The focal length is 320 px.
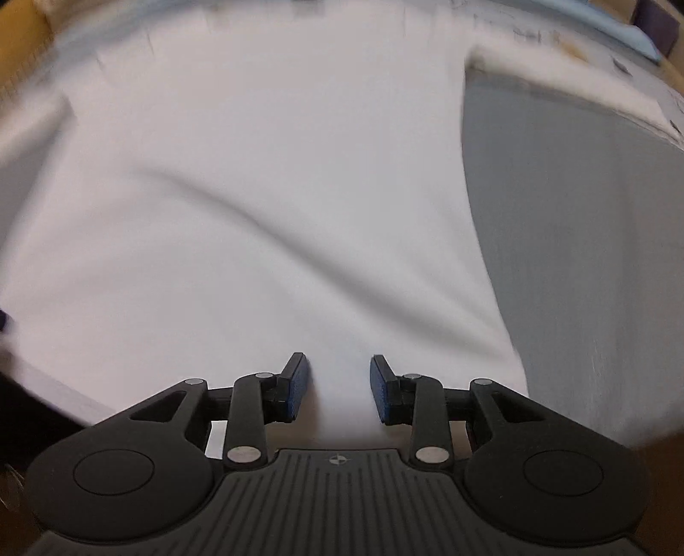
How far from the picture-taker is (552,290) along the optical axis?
0.172 metres

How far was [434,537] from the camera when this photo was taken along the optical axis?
0.036m

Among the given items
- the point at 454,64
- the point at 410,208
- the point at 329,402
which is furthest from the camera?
the point at 454,64

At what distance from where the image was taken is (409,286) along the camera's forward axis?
0.172 meters

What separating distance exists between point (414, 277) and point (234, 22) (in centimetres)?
46.0

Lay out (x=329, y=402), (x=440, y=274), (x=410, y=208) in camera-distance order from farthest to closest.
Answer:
(x=410, y=208)
(x=440, y=274)
(x=329, y=402)

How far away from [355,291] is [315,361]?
0.142 feet

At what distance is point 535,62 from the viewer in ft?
0.926

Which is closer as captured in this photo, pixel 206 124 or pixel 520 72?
pixel 206 124

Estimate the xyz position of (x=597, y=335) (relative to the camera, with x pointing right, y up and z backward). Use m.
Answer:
(0.172, -0.032, -0.159)

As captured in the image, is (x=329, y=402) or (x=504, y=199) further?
(x=504, y=199)

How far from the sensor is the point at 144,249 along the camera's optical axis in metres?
0.190

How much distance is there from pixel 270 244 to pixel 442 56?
0.954ft

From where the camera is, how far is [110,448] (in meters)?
0.049

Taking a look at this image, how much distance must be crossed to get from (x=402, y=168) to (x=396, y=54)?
17.7cm

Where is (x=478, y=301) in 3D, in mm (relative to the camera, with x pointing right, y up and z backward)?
(79, -8, -170)

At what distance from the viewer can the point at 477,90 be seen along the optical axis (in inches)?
9.77

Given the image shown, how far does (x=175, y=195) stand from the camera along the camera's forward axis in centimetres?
20.8

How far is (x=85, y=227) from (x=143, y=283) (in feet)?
0.341

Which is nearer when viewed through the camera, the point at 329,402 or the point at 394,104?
the point at 329,402

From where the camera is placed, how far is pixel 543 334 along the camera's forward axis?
0.162m

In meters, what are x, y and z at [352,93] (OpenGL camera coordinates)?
(0.012, 0.170, -0.244)

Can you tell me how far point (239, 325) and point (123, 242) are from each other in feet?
0.390
